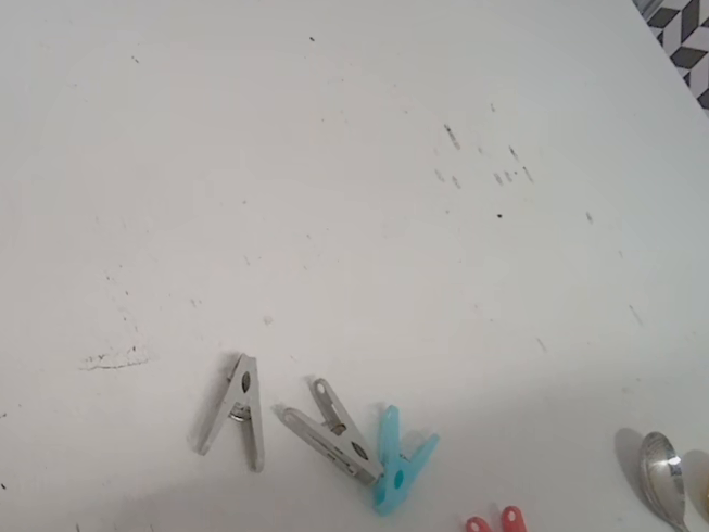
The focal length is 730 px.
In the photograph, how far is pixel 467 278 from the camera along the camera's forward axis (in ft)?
1.683

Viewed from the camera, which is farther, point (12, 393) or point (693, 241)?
point (693, 241)

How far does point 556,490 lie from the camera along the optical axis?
0.449 meters

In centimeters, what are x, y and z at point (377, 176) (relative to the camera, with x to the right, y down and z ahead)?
(1.1, -5.1, 52.6)

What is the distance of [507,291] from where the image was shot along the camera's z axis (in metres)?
0.526

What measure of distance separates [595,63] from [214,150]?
424 millimetres

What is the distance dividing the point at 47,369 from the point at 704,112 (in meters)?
0.742

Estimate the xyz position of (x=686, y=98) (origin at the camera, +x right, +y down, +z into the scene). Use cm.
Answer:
(28.4, -13.1, 81.2)

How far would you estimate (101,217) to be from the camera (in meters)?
0.388

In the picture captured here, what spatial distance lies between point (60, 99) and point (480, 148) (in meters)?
0.312

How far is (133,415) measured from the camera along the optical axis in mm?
330

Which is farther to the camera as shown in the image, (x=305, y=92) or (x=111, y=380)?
(x=305, y=92)

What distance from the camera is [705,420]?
55.7cm

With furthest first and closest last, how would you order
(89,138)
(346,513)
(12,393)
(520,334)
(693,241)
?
(693,241)
(520,334)
(89,138)
(346,513)
(12,393)

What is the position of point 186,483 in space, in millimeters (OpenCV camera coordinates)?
(-76, 95, 326)

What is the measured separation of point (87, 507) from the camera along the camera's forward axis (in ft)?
0.962

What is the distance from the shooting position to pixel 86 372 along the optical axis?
12.99 inches

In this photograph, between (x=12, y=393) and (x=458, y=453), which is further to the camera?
(x=458, y=453)

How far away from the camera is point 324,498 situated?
1.188ft

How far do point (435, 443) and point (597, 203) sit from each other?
11.43 inches

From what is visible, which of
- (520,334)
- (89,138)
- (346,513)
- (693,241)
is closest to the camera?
(346,513)

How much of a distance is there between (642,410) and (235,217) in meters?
0.289

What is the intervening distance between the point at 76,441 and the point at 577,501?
0.292 metres
